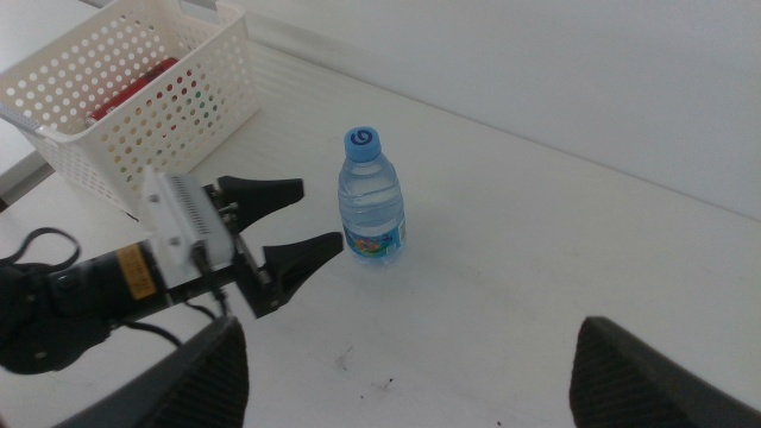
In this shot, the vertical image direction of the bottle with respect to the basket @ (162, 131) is down.
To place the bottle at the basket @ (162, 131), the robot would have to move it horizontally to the left in the image.
